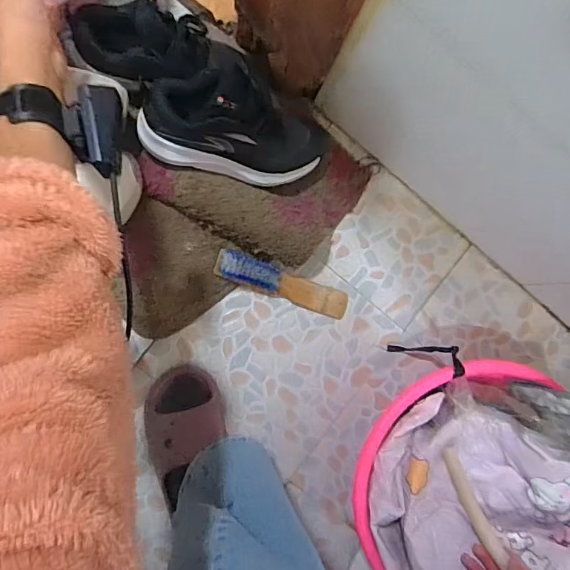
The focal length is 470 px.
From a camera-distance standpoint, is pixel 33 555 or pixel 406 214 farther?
pixel 406 214

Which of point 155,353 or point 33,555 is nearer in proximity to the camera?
point 33,555

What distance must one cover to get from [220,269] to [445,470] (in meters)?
0.422

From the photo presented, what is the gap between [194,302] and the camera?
2.311 ft

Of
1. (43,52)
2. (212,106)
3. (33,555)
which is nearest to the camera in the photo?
(33,555)

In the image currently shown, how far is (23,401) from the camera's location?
218 millimetres

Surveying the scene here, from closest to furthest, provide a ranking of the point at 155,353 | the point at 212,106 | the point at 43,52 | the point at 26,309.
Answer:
the point at 26,309 < the point at 43,52 < the point at 212,106 < the point at 155,353

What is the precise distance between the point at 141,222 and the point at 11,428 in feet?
1.610

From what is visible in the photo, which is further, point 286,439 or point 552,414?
point 286,439

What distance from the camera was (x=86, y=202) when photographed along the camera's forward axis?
0.969ft

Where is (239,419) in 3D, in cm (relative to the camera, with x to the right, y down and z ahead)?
(-7.0, 20.6, 72.0)

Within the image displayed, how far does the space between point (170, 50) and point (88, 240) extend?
37.7 cm

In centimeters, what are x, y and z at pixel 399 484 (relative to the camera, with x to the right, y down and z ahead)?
(15.4, 26.7, 63.4)

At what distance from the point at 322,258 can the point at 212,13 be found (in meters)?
0.414

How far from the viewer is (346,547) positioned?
0.744 m

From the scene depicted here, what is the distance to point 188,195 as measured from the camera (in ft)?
2.163

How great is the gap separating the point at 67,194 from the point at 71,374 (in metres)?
0.114

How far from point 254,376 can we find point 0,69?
508mm

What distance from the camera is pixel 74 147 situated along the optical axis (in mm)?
373

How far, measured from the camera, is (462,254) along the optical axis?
0.760 m

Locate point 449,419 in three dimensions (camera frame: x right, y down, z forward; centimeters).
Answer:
(23.2, 19.0, 66.9)

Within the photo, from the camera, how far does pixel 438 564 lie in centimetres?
60.6

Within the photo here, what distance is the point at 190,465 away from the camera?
62.4cm
